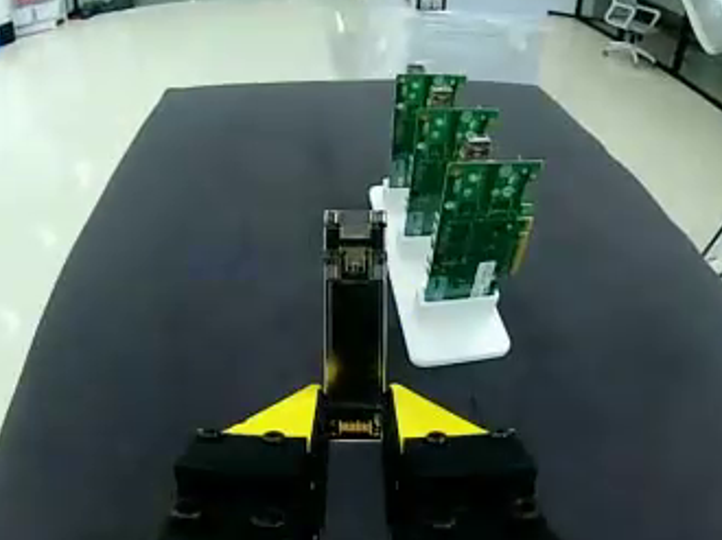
**Is the module located at (353, 296) or pixel (705, 296) the nearer one? Answer in a sentence.**
The module located at (353, 296) is nearer the lens.

**Work out how far pixel (692, 392) is from the camera's viewpoint. Answer in a sentence.**
It's roughly 30.6 cm from the lens.

**Distance of pixel (149, 449) relative to the module located at (353, 296)? Tell me briefly.**
Somewhere around 23.6 cm.

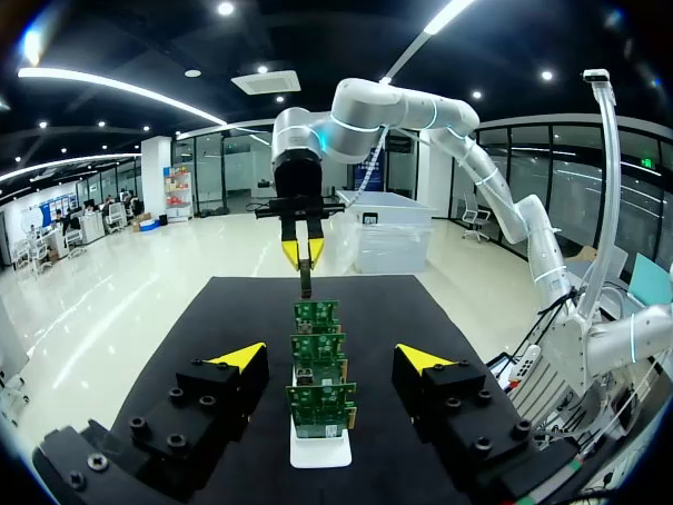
**Is the holder located at (320, 448) or pixel (532, 258) the nearer one? Answer in a sentence.**
The holder located at (320, 448) is nearer the lens.

**Work out how far pixel (266, 429) is from the camera's viewpoint. Answer in a sentence.**
It's roughly 25.7 cm from the lens.

**Distance of the holder located at (320, 448) relative to pixel (418, 149)? Tell me briefly.**
Somewhere around 587.9 cm.

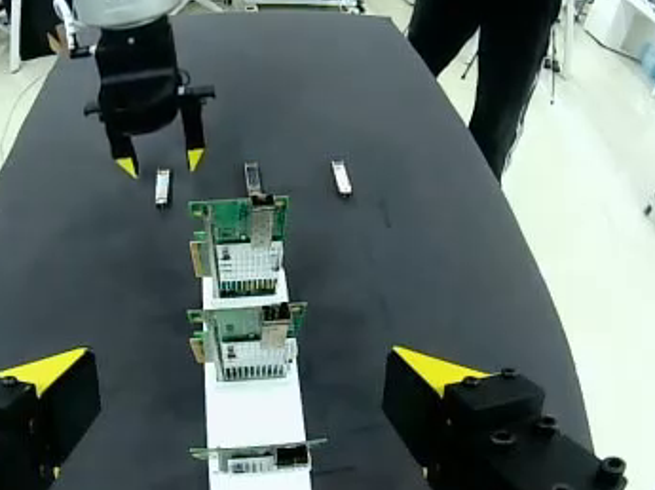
**Is pixel (160, 386) or pixel (555, 162) the nearer one? Answer in a sentence.**
Pixel (160, 386) is nearer the lens.

**Work out how far pixel (299, 249) is from the camera's viewpoint. Answer in a sentence.**
It's roughly 41.1 cm from the lens.

**Distance of pixel (373, 325) relative to pixel (133, 16)? Tell me briefly.**
Somewhere around 33.8 cm.

